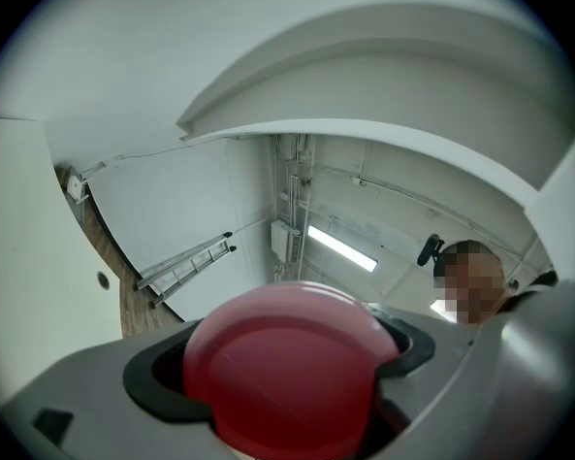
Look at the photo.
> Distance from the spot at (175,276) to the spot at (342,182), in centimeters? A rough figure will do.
323 cm.
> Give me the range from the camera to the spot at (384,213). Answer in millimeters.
1945 mm.
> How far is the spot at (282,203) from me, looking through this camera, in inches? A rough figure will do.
132 in.
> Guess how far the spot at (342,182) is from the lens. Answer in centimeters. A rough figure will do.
224 cm.
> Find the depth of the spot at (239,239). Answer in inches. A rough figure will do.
122 in.
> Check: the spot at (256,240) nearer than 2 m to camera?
No.
